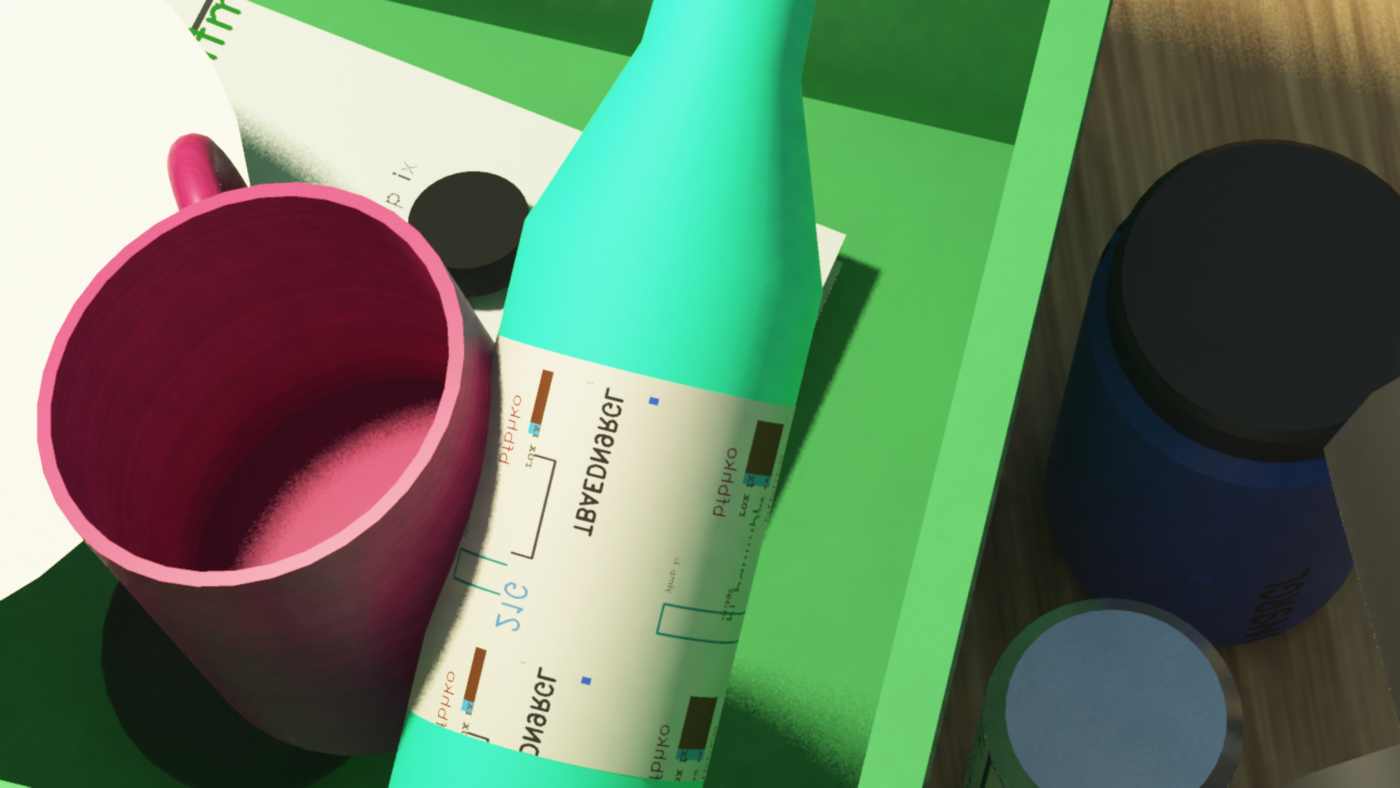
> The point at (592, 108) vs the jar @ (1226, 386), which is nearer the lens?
The jar @ (1226, 386)
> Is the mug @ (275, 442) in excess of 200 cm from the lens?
No
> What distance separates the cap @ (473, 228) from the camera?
105.0 cm
